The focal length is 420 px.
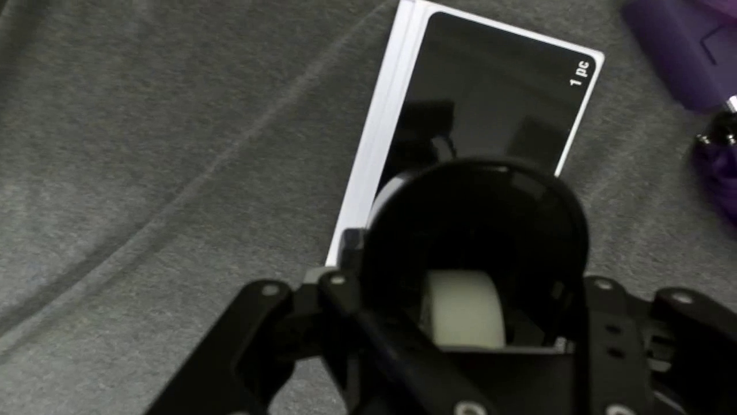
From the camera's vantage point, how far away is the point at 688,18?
8.88 inches

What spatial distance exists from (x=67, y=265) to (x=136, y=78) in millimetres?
143

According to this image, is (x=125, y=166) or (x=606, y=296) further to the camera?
(x=125, y=166)

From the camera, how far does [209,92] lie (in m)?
0.276

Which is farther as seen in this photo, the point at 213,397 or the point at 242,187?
the point at 242,187

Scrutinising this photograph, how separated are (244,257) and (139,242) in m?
0.074

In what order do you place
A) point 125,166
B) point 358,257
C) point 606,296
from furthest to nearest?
point 125,166
point 358,257
point 606,296

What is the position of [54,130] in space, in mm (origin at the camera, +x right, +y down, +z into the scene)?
(-210, -53, 282)

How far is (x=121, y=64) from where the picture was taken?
0.272m

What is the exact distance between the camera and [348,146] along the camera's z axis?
0.281 metres

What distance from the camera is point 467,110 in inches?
10.71

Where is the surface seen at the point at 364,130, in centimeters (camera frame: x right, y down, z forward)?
(-0.4, -5.2, 27.8)

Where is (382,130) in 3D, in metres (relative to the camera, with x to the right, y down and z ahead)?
(0.008, -0.052, 0.276)

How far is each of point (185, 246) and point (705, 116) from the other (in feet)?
1.155

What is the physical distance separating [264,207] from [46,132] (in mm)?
151

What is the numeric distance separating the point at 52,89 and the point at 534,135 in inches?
12.40

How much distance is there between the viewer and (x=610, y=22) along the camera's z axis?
260 mm

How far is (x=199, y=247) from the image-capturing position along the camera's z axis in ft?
0.978

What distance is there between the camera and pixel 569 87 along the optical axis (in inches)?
10.54

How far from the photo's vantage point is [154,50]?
27.0 centimetres

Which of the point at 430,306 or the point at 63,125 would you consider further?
the point at 63,125

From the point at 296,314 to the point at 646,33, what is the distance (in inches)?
10.36

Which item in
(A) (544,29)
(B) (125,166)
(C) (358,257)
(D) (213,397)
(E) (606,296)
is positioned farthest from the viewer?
(B) (125,166)
